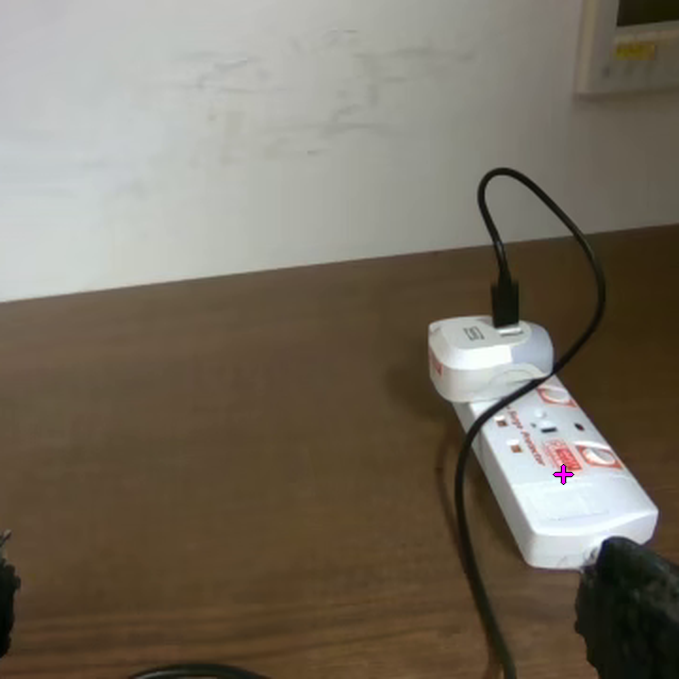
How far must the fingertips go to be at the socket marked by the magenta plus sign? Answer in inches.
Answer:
about 9.8 inches
